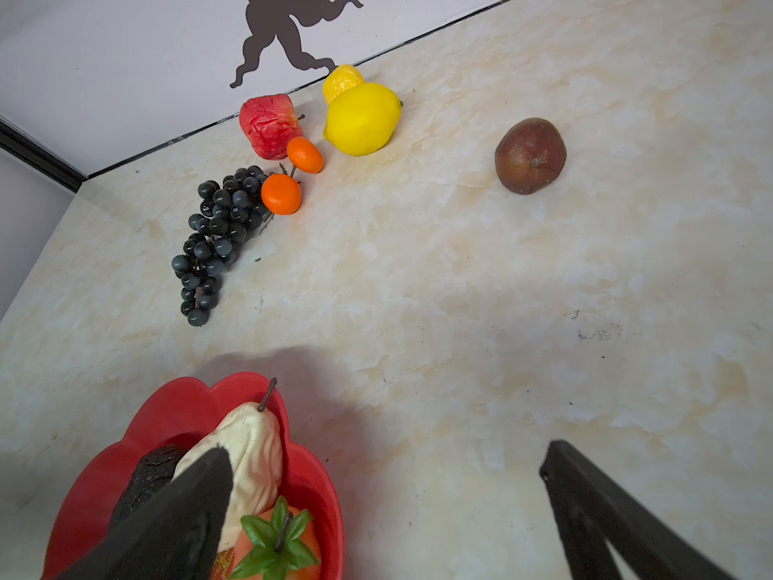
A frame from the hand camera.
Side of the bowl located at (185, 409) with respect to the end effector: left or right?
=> left
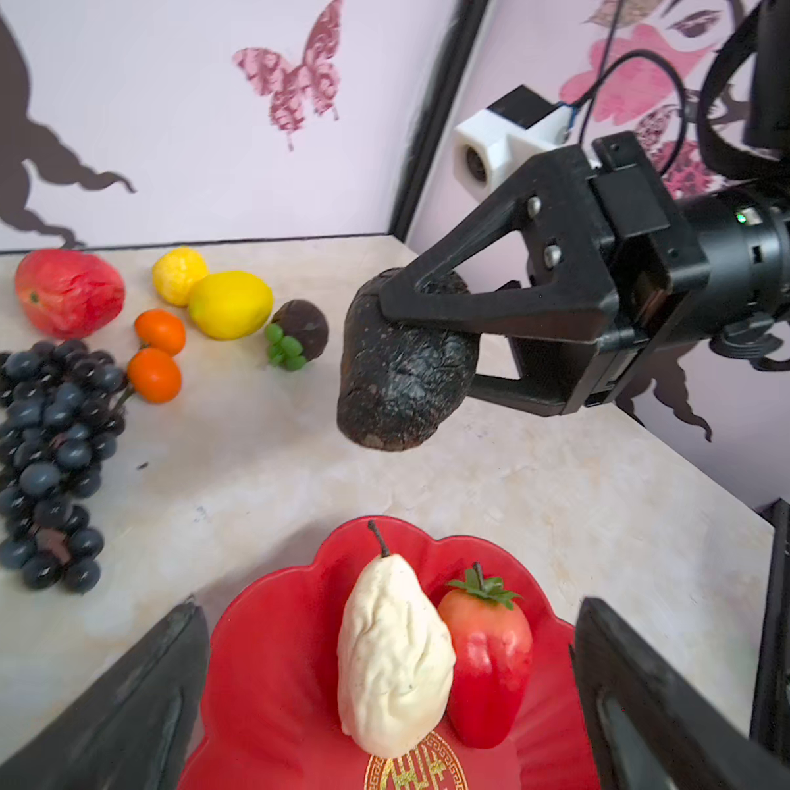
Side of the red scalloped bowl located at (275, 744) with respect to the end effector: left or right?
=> left
